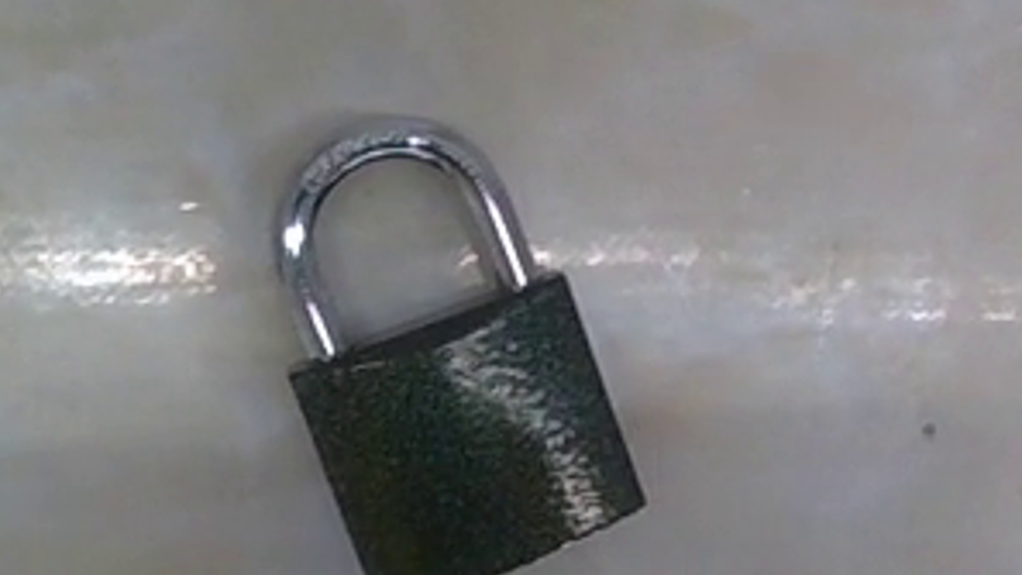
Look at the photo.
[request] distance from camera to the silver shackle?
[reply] Roughly 14.7 cm.
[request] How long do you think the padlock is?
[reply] I'd guess 5.0 cm.
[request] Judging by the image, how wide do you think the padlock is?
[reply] Something like 3.1 cm.
